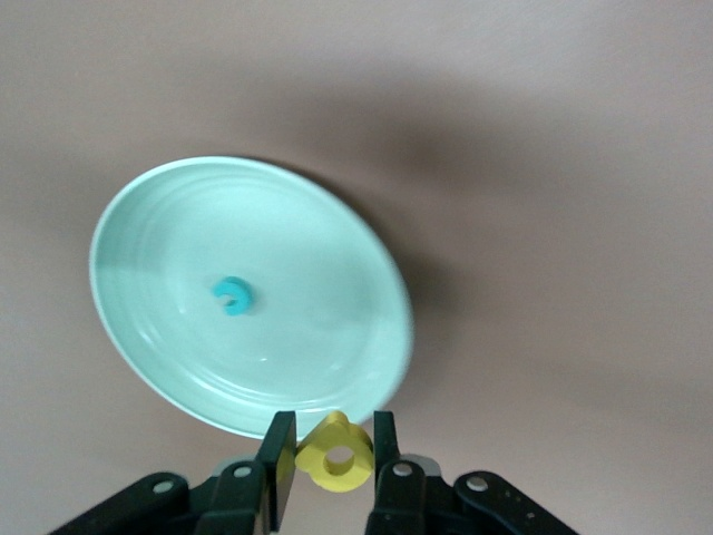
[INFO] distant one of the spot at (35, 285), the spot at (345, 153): the spot at (35, 285)
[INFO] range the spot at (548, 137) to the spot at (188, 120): 18.5 cm
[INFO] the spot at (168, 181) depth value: 23.0 cm
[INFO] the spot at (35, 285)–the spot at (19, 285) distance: 1.3 cm
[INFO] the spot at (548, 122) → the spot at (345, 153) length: 10.0 cm
